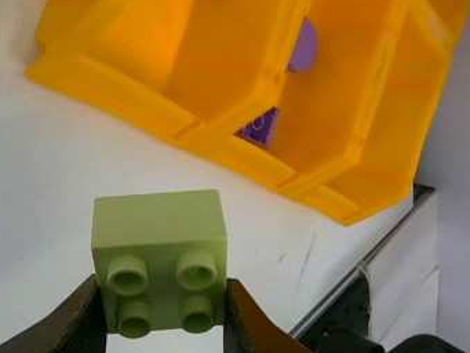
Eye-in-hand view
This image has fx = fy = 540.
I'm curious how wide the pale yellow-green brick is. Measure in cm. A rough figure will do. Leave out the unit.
3
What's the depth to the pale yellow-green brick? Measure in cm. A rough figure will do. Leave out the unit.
12
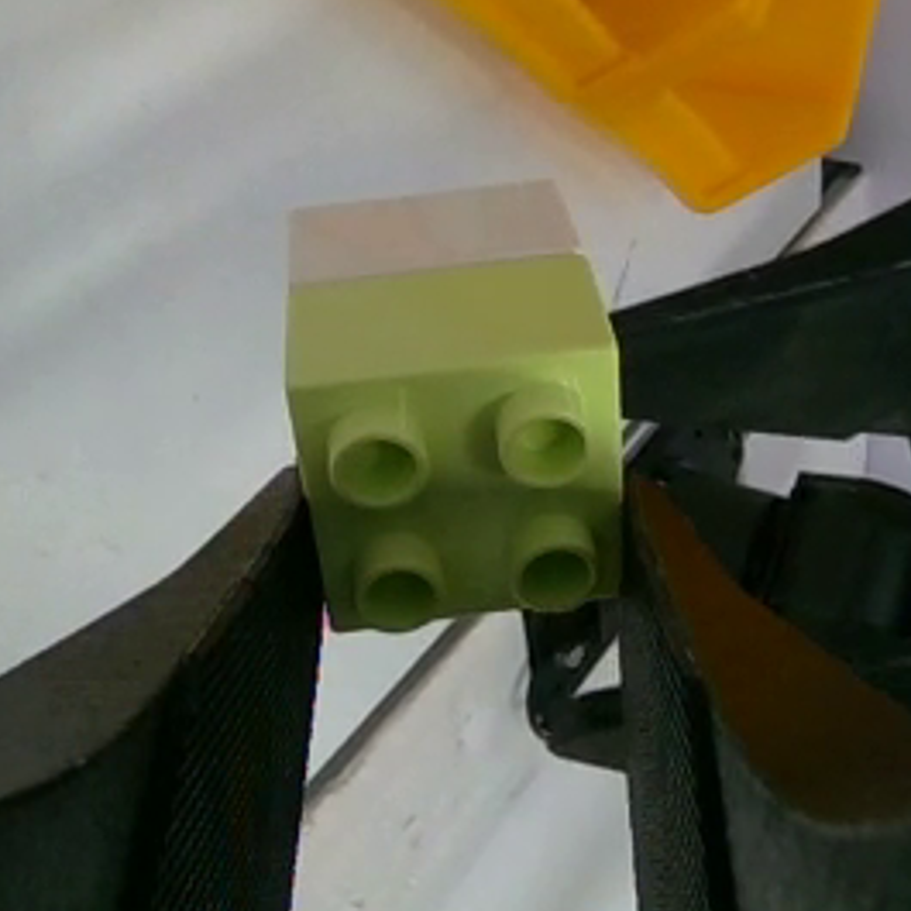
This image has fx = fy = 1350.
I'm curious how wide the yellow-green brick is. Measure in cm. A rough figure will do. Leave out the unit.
3
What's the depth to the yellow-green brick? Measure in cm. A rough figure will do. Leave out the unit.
13
